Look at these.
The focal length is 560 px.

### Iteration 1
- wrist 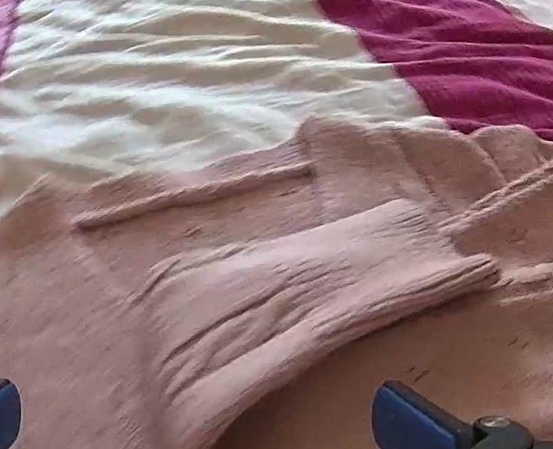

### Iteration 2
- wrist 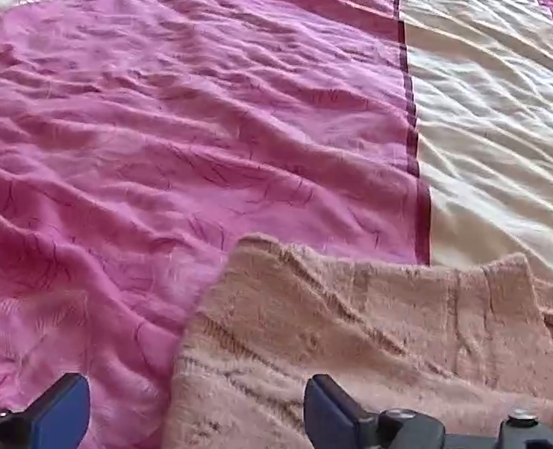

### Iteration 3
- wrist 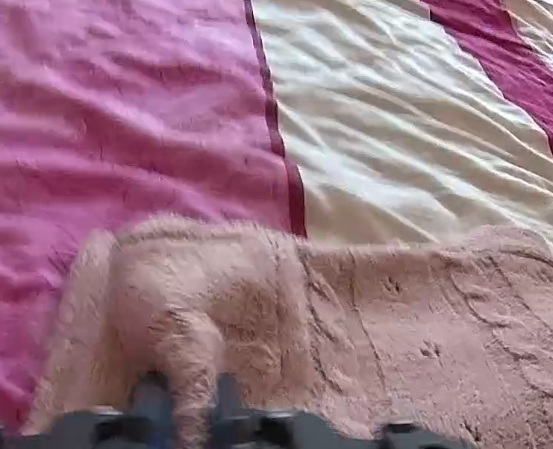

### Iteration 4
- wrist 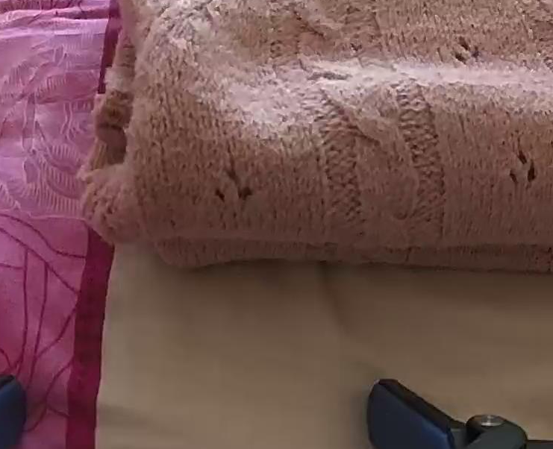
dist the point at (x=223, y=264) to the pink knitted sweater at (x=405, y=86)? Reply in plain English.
Straight line: 0.073 m.

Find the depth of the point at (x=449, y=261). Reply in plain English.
It's about 0.161 m away.

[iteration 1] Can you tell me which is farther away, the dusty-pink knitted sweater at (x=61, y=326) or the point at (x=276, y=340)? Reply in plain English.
The farther one is the dusty-pink knitted sweater at (x=61, y=326).

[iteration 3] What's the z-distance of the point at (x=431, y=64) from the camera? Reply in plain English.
About 0.578 m from the camera.

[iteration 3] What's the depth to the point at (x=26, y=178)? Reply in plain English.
0.272 m, roughly.

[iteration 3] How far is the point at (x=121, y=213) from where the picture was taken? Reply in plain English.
About 0.272 m from the camera.

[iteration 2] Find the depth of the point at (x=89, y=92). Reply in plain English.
0.406 m or so.

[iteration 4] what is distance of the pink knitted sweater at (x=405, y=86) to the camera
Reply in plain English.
That's 0.136 m.

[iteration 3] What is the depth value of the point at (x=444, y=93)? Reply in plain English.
The depth is 0.495 m.

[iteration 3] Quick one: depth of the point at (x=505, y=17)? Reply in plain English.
That's 0.839 m.

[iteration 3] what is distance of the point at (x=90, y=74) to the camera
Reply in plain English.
I'd say 0.388 m.

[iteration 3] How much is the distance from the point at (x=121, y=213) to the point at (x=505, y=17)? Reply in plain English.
I'd say 0.810 m.

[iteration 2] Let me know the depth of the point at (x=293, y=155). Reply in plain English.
Roughly 0.357 m.

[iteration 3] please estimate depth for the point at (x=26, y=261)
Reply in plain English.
The point at (x=26, y=261) sits about 0.228 m away.

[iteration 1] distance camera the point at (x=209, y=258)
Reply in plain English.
Looks like 0.231 m.

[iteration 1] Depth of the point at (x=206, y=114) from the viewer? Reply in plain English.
Maybe 0.340 m.

